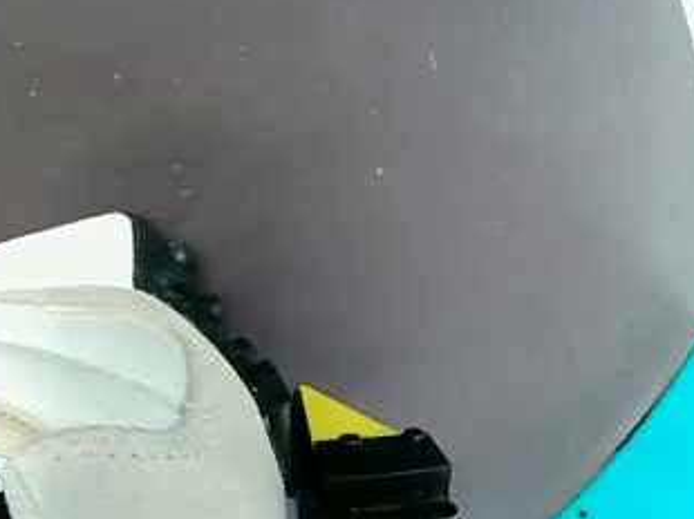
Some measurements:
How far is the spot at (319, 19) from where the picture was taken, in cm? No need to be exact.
14 cm or so.
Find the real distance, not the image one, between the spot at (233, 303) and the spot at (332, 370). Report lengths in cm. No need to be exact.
Looks like 5 cm.
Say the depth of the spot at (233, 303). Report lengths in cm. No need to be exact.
The spot at (233, 303) sits about 15 cm away.
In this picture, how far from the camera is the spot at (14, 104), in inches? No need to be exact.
Maybe 4 in.
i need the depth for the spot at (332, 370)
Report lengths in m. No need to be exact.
The depth is 0.17 m.
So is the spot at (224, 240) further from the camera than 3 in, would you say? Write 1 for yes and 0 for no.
1
